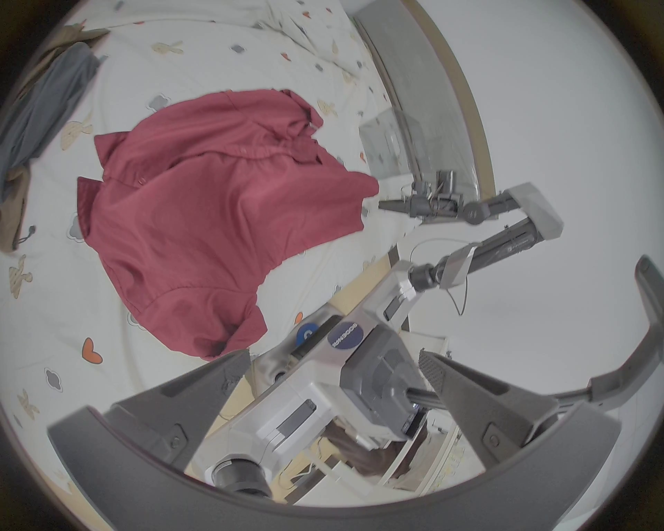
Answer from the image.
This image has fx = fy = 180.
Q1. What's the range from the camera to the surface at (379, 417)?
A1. 28.3 centimetres

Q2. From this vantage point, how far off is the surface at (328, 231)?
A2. 44.2 centimetres

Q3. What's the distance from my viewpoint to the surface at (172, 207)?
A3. 18.3 centimetres

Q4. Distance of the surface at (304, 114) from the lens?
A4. 30.2 centimetres

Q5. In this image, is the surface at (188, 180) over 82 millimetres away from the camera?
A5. yes

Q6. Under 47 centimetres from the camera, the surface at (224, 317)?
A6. yes

